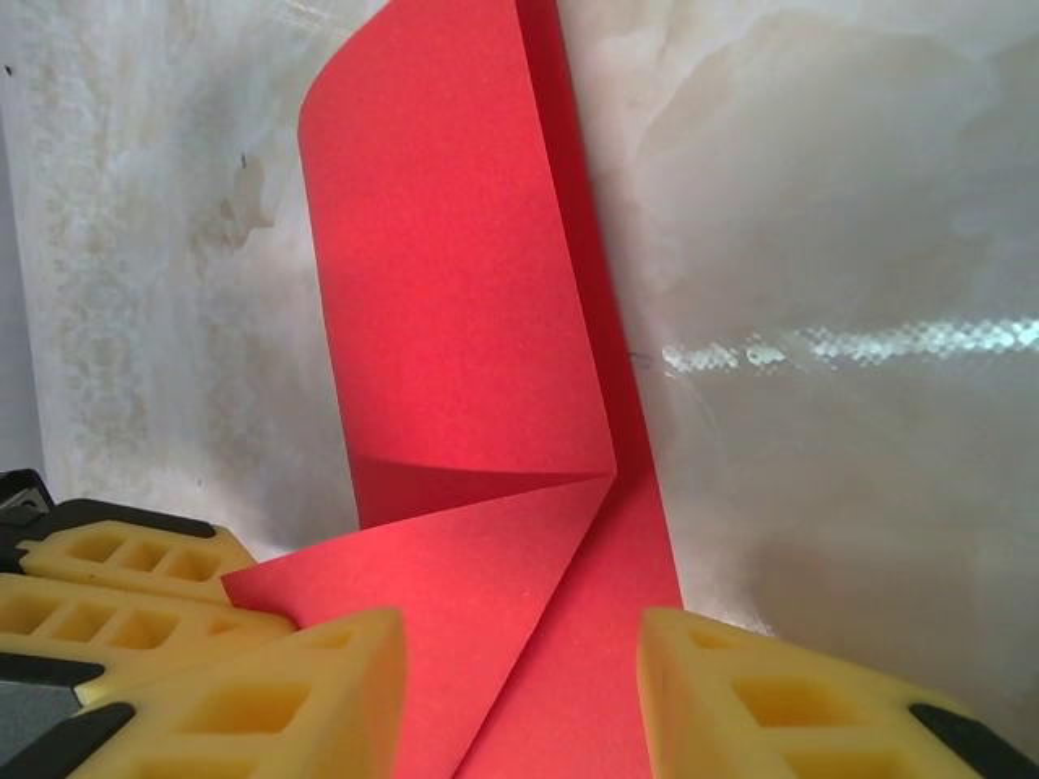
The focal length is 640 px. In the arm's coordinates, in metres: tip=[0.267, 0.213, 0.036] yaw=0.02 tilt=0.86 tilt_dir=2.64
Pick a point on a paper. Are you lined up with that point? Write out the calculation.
Paper: at (473, 359)
Where the gripper would land if lowered vertically: (629, 591)
Error right in the picture ≈ -0.038 m
Error up in the picture ≈ 0.041 m
Picture right, in the arm's axes = (cos(yaw), sin(yaw)) = (cos(0.02), sin(0.02)) = (1.000, 0.020)
Picture up, in the arm's axes = (-sin(yaw), cos(yaw)) = (-0.020, 1.000)
Move = error right * picture right + error up * picture up = -0.038 * (1.000, 0.020) + 0.041 * (-0.020, 1.000) = (-0.039, 0.040) m
Goal = tip + move = (0.267, 0.213) + (-0.039, 0.040) = (0.228, 0.253) m
Distance to move = sqrt((-0.039)^2 + 0.040^2) = 0.056 m
Lined up (within 0.02 m)? 0.056 >= 0.02, so no
